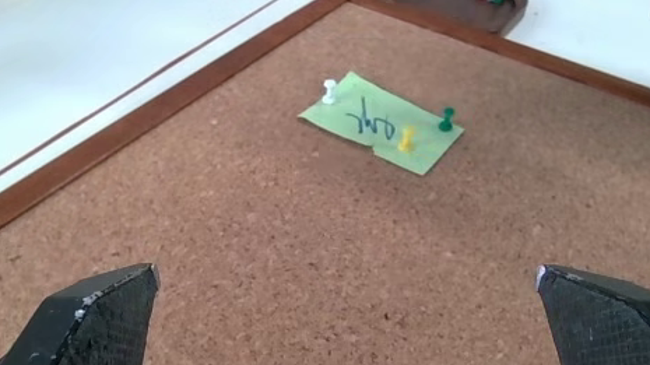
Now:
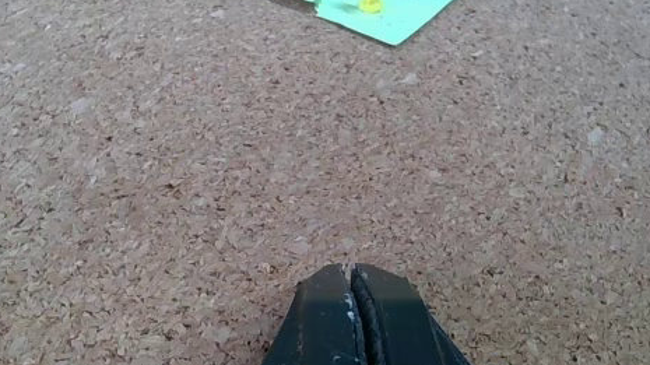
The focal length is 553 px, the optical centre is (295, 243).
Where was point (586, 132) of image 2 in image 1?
[531, 227]
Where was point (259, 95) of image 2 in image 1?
[349, 209]
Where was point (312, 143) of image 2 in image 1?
[382, 237]
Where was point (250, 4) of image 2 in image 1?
[333, 147]
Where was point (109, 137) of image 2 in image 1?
[273, 236]
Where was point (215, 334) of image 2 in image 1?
[349, 338]
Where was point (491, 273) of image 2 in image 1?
[480, 307]
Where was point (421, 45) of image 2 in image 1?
[437, 173]
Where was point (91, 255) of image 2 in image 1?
[280, 301]
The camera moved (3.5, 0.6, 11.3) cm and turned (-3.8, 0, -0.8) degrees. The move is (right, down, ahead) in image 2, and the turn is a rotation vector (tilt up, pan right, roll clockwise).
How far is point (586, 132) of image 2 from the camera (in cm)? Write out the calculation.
Match in image 1: (531, 227)
Lens distortion: small
Without the rotation = (531, 227) rotated by (3.8, 0, 0.8) degrees = (532, 193)
Shift in y = 193 − 132 = 61 px
Pixels from centre = 193 − 243 = -50 px
Depth = (focal length × move down − pixels from centre × move ahead) ÷ shift = (553 × 0.6 − (-50) × 11.3) ÷ 61 = (331.8 − (-565)) ÷ 61 = 896.8 ÷ 61 = 14.7 cm
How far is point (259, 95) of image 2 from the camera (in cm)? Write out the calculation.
Match in image 1: (349, 209)
Lens distortion: small
Without the rotation = (349, 209) rotated by (3.8, 0, 0.8) degrees = (350, 173)
Shift in x = 350 − 259 = 91 px
Pixels from centre = 350 − 295 = 55 px
Depth = (focal length × move right − pixels from centre × move ahead) ÷ shift = (553 × 3.5 − 55 × 11.3) ÷ 91 = (1935.5 − 621.5) ÷ 91 = 1314 ÷ 91 = 14.4 cm
